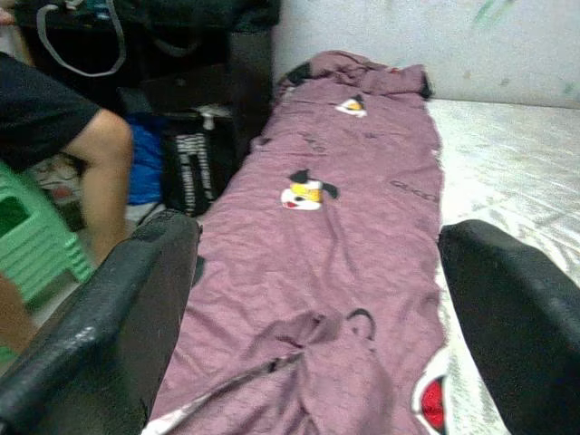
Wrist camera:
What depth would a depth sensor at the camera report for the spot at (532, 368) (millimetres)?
65
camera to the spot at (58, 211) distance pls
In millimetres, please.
1022
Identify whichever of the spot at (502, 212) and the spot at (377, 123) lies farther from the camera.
spot at (377, 123)
